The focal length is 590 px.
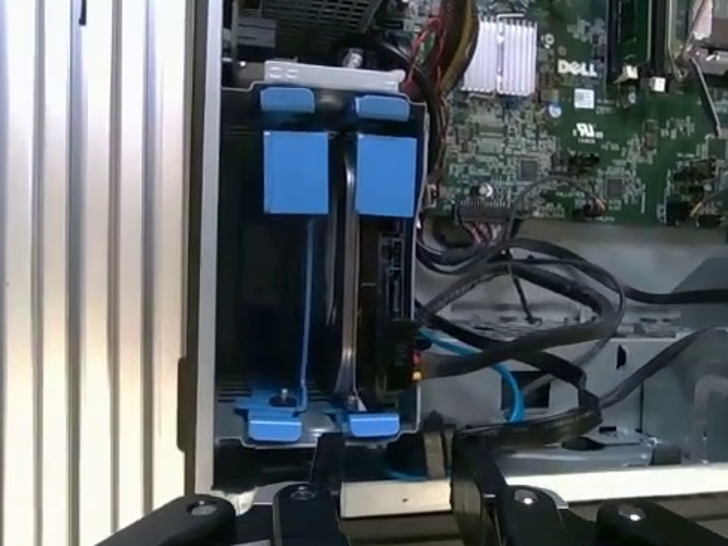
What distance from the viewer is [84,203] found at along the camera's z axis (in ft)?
1.058

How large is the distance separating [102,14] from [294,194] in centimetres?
21.8

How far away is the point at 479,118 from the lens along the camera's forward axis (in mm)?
346

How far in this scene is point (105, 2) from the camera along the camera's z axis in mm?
324

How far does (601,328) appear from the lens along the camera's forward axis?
28.3 cm

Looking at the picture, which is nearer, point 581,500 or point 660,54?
point 581,500

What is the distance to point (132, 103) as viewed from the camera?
328 mm

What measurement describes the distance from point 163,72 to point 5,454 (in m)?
0.228

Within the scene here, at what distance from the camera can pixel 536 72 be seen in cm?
35.3

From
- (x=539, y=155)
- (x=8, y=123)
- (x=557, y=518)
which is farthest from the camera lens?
(x=539, y=155)

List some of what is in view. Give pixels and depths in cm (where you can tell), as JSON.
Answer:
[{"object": "disk", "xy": [381, 285], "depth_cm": 20.2}, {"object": "thin blue wire", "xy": [515, 396]}]

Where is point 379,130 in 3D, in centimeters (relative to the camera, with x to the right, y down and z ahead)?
(0.5, -4.7, 19.7)

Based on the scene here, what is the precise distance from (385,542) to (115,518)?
0.213 meters

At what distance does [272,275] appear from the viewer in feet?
1.095

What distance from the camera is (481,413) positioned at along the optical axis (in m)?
0.263

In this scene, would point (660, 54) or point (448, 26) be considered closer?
point (448, 26)

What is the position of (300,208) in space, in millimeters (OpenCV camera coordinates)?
(-20, -21, 189)

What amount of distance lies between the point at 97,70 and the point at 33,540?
0.261 m
